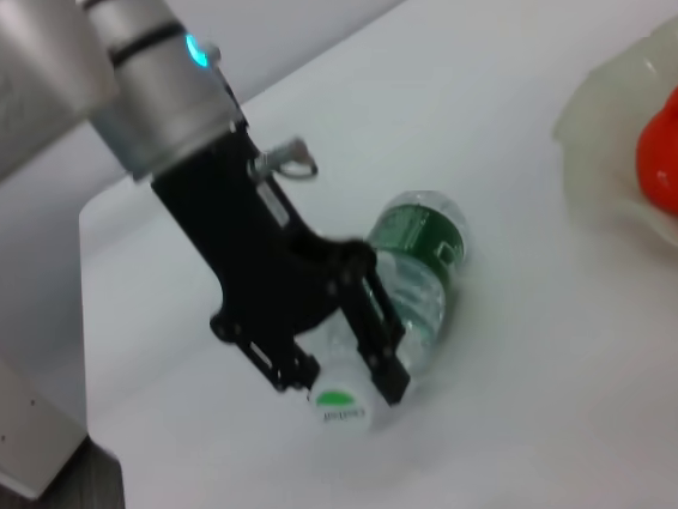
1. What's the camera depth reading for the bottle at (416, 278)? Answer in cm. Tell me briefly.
Somewhere near 39.7 centimeters.
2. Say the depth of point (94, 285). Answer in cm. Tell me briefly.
69.0 centimeters from the camera.
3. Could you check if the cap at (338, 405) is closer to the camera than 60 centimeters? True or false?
true
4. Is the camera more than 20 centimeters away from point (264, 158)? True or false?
true
